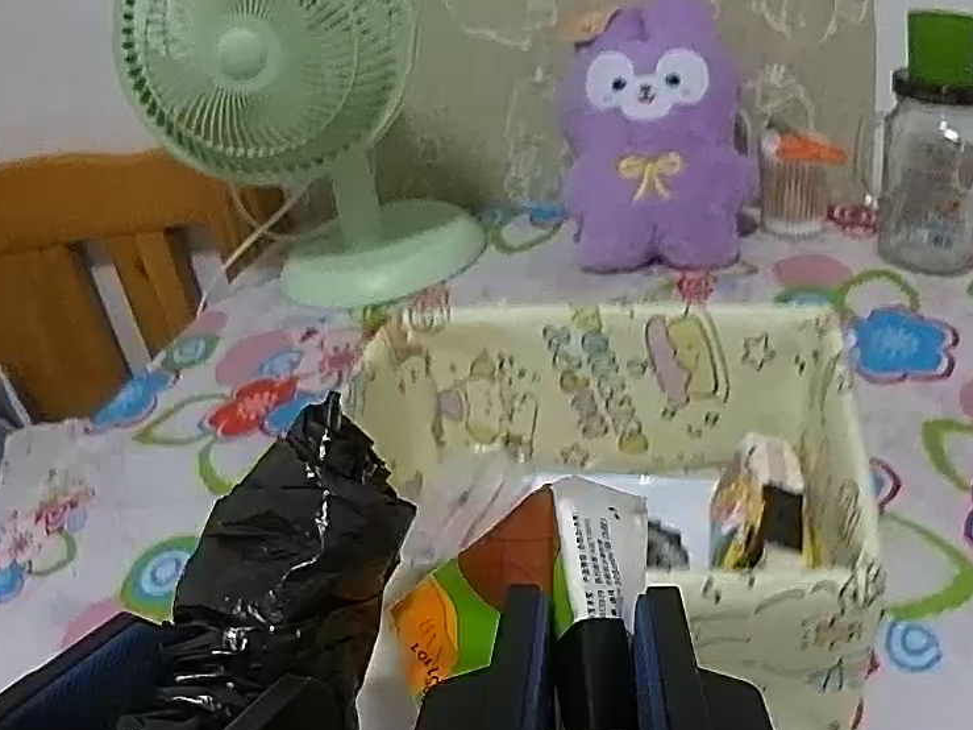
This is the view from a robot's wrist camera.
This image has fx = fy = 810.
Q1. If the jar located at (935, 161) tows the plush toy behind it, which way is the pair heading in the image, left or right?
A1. right

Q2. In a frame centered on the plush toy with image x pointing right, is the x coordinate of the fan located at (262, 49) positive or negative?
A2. negative

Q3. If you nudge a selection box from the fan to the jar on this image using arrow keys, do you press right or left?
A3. right

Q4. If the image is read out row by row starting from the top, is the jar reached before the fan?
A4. no

